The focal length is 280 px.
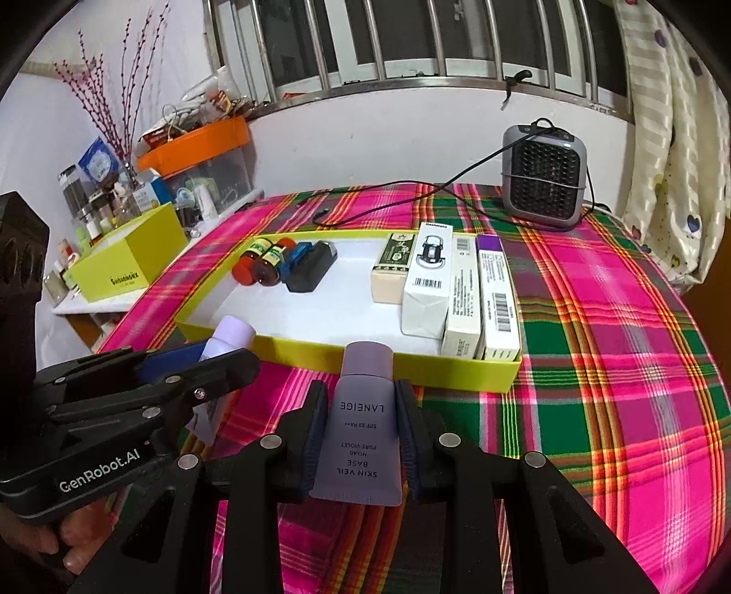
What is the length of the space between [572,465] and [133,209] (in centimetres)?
95.1

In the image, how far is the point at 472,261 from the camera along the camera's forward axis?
0.696 feet

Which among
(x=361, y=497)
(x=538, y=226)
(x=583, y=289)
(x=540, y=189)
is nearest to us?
(x=361, y=497)

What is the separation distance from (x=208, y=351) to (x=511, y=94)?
744 millimetres

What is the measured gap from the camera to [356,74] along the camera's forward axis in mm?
527

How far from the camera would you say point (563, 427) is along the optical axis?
0.133 m

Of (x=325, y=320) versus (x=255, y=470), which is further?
(x=325, y=320)

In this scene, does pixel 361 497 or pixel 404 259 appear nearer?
pixel 361 497

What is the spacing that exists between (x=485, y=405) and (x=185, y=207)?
682 mm

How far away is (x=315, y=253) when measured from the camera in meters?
0.276

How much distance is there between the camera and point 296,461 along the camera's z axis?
0.073 meters

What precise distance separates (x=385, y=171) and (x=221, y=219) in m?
0.409

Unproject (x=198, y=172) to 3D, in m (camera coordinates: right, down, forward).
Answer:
(-0.380, -0.324, 0.506)

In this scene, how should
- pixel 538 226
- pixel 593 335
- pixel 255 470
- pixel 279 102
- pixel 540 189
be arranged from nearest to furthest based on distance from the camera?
1. pixel 255 470
2. pixel 593 335
3. pixel 540 189
4. pixel 538 226
5. pixel 279 102

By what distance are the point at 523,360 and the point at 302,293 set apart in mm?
203

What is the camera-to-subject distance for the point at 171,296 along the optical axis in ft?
1.064

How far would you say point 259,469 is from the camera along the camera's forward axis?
65 millimetres

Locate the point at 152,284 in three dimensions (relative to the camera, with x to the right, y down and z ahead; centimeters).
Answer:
(-34.2, -4.8, 36.3)

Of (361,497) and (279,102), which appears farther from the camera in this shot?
(279,102)

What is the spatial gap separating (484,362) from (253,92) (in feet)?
2.935

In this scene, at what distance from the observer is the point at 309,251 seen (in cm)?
28.0

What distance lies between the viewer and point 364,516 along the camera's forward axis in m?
0.122

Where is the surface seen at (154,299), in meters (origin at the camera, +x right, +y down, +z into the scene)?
(-0.306, -0.022, 0.329)
